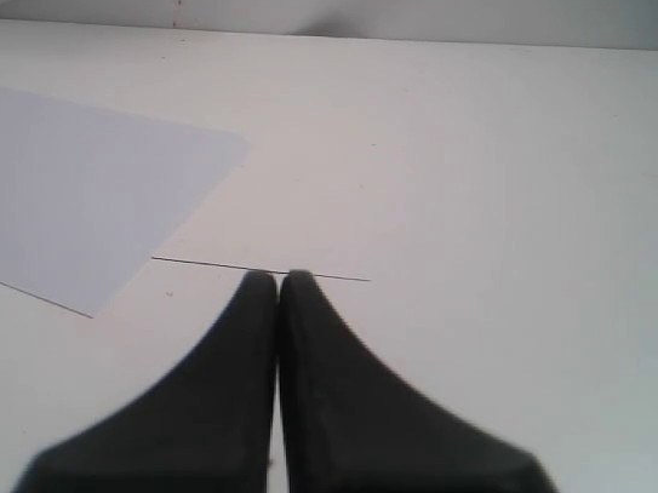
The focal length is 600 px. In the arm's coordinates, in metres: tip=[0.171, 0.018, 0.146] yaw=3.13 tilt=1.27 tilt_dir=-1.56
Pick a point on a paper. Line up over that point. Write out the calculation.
Paper: at (53, 184)
Going straight down, the gripper lands: below the image
Gap right in the image ≈ -0.170 m
Gap up in the image ≈ 0.282 m
Image right, in the arm's axes = (cos(yaw), sin(yaw)) = (cos(3.13), sin(3.13)) = (-1.000, 0.012)
Image up, in the arm's axes = (-sin(yaw), cos(yaw)) = (-0.012, -1.000)
Move = gap right · image right + gap up · image up = -0.170 · (-1.000, 0.012) + 0.282 · (-0.012, -1.000) = (0.167, -0.284) m
Goal = tip + move = (0.171, 0.018) + (0.167, -0.284) = (0.338, -0.266) m
Length of the move = √(0.167² + (-0.284)²) = 0.329 m
Lined up already (within 0.02 m)? 0.329 ≥ 0.02, so no
